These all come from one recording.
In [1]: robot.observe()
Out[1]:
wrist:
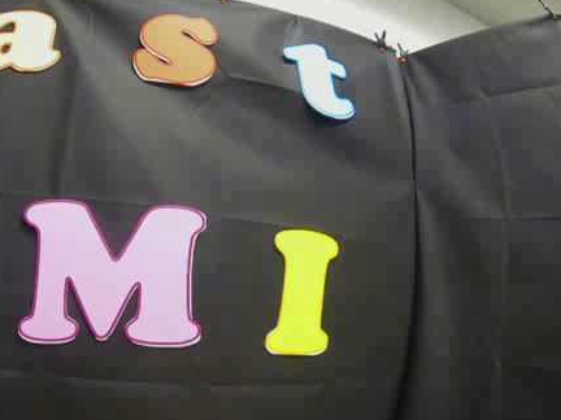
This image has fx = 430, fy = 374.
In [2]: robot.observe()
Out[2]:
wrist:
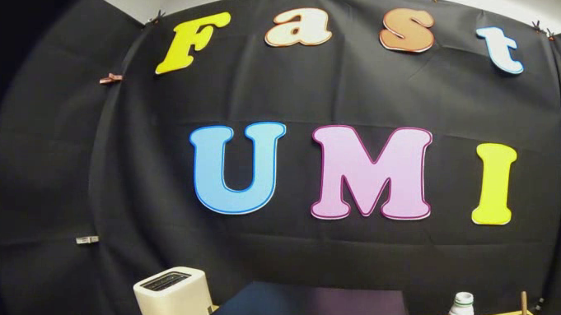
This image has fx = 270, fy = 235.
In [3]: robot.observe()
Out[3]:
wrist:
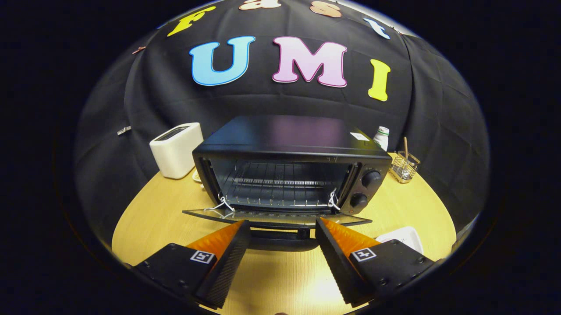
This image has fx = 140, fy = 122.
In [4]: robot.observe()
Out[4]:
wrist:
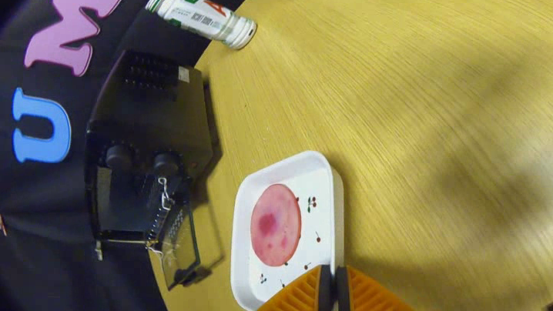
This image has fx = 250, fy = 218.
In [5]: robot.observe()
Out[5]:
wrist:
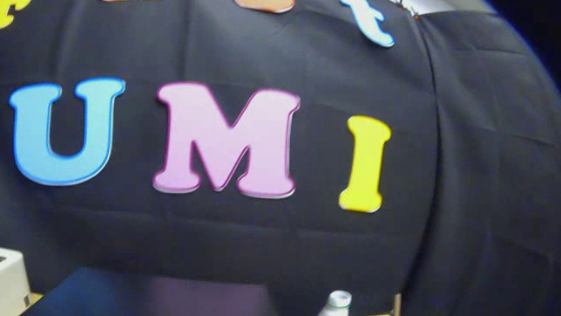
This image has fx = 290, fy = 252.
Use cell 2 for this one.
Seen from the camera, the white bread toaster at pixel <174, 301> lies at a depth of 519 millimeters.
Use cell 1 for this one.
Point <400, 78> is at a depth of 1348 millimeters.
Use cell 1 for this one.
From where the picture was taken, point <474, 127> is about 1113 millimeters away.
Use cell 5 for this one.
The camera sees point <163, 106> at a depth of 663 millimeters.
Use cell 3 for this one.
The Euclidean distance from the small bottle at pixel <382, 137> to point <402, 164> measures 203 millimeters.
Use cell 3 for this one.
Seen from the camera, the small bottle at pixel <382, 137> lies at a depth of 372 millimeters.
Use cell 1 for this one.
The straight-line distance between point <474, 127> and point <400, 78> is 353 millimeters.
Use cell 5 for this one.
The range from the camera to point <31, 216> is 509 millimeters.
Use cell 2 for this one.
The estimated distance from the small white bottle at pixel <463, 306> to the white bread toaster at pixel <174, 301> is 636 millimeters.
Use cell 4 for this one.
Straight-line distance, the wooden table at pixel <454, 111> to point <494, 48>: 68 millimeters.
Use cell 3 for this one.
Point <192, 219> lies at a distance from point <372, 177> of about 408 millimeters.
